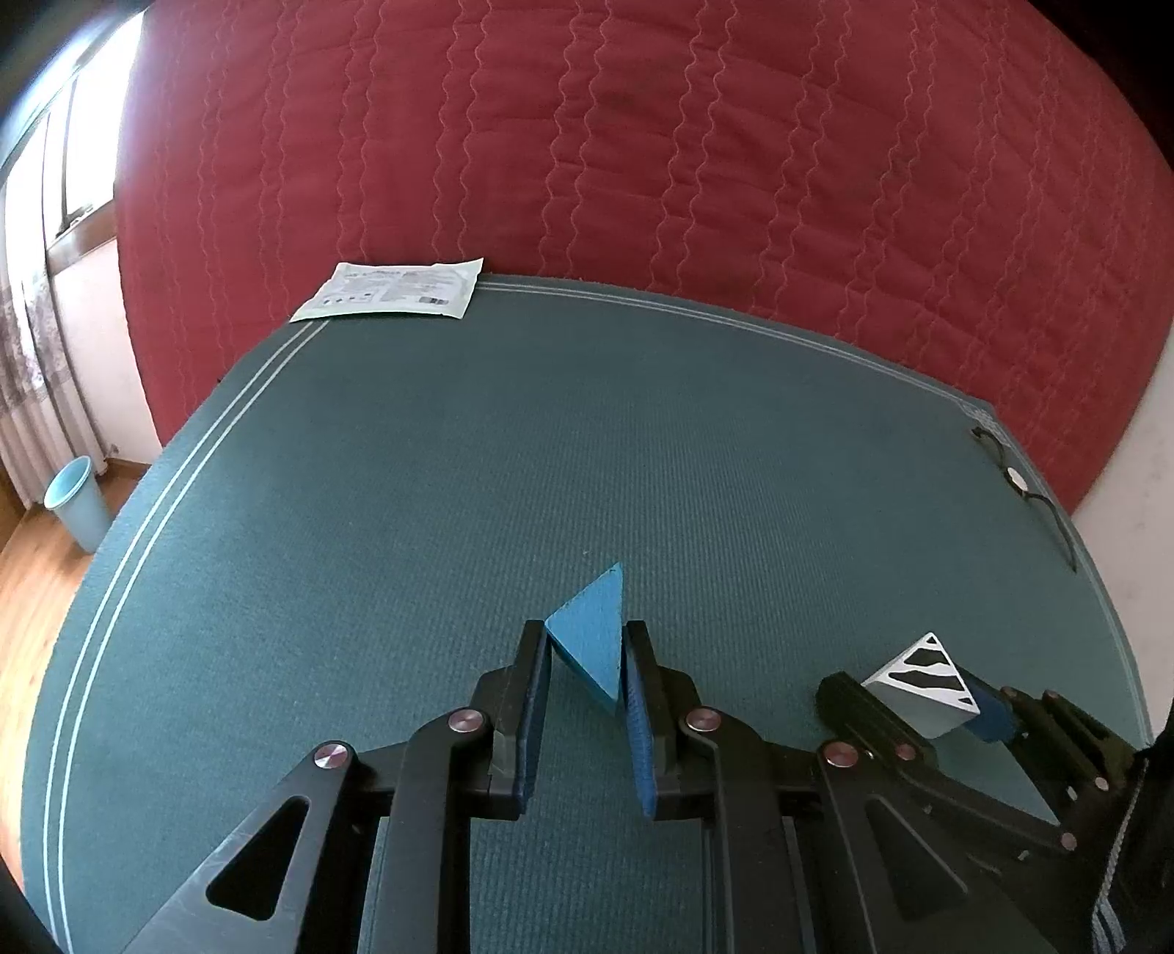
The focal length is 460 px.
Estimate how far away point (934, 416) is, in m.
0.327
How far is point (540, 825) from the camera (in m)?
0.105
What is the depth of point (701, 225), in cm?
32.5
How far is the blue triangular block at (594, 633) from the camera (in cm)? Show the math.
Physical size ≈ 1.9 cm
Opposite edges: (546, 631), (622, 635)
Apparent size = √((622 − 546)² + (635 − 631)²) = 76 px
Depth = focal length × physical size ÷ apparent size = 460 × 1.9 ÷ 76 = 11.5 cm
